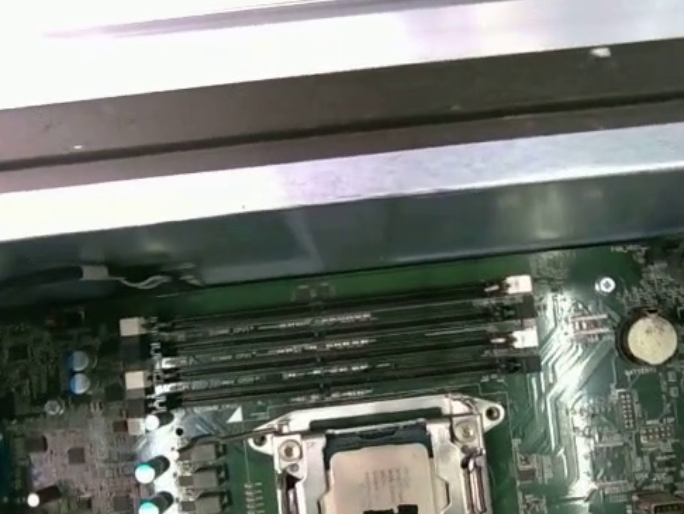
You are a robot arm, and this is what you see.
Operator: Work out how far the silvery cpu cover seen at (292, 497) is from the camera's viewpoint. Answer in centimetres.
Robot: It's about 21.9 centimetres away.
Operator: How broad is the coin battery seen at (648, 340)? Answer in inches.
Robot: Around 0.9 inches across.
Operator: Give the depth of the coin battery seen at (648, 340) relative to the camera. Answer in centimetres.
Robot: 22.1 centimetres, roughly.
